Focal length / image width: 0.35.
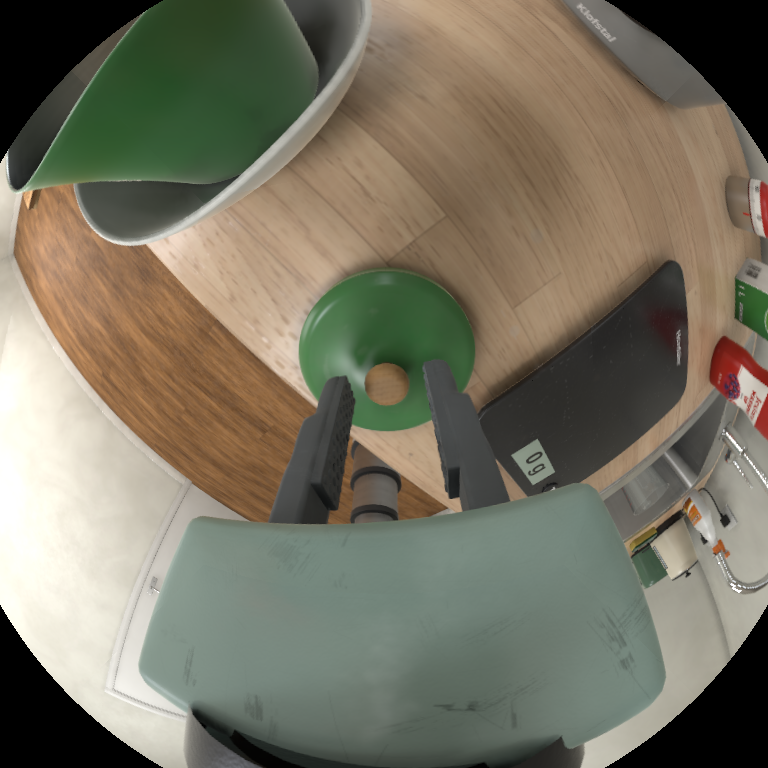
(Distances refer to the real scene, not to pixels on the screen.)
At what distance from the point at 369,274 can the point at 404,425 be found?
9.1cm

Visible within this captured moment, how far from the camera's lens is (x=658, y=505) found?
1.332ft

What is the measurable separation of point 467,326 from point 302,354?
8.9 cm

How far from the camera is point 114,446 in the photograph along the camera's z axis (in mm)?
1317

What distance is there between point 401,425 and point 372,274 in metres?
0.090

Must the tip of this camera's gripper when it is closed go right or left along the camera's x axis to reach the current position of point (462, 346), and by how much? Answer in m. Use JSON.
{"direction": "right", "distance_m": 0.039}

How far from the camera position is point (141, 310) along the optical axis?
100.8 centimetres

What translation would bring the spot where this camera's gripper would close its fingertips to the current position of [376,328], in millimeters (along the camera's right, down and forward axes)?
(-6, -18, -8)

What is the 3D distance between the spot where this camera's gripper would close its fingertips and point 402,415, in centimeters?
3.6

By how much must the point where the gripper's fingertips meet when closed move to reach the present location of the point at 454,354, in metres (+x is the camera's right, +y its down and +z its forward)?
(0.035, -0.007, 0.001)

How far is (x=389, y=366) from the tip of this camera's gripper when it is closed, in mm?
14

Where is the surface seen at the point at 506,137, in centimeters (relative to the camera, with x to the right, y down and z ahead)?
(6.6, -13.3, 8.9)

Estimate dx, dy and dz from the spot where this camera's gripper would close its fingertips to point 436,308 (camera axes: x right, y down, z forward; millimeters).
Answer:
(23, -28, -11)

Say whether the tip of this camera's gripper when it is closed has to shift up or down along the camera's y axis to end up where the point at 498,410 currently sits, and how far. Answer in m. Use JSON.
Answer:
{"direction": "down", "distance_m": 0.025}

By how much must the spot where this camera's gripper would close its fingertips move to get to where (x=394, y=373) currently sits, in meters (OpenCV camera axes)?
(0.003, 0.004, -0.015)

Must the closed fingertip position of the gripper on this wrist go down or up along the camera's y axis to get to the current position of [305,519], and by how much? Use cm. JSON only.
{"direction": "down", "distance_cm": 4.4}

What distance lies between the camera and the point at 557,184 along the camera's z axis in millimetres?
100

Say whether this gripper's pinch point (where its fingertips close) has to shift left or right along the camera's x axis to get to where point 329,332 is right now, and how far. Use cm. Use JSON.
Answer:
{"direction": "left", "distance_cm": 2.9}

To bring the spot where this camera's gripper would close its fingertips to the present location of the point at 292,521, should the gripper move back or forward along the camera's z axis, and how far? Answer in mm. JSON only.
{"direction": "back", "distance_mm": 76}

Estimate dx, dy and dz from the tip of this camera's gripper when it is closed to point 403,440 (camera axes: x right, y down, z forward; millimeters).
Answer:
(13, 51, 64)
